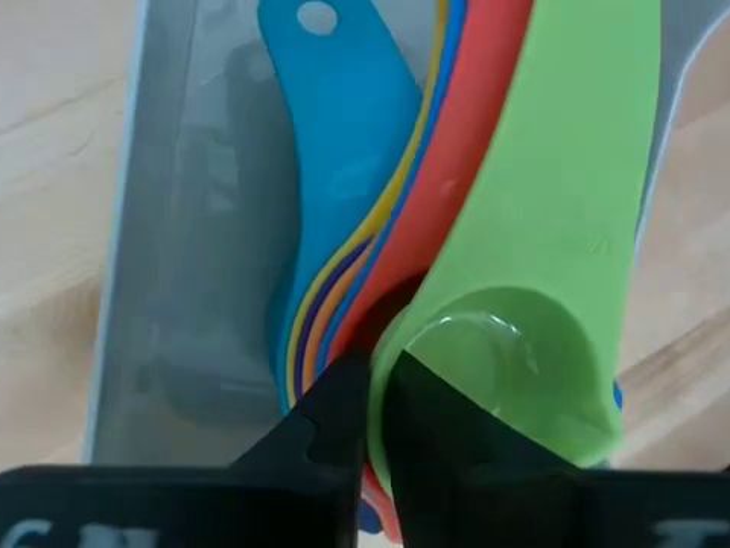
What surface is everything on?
Everything is on a light wooden surface.
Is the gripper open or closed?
Nearly closed
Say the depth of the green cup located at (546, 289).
The depth is 0.102 metres.
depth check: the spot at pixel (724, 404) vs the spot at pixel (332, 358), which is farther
It's the spot at pixel (724, 404).
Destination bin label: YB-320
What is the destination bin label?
YB-320
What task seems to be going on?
The gripper seems to be picking up or placing colourful measuring spoons at a clear container.
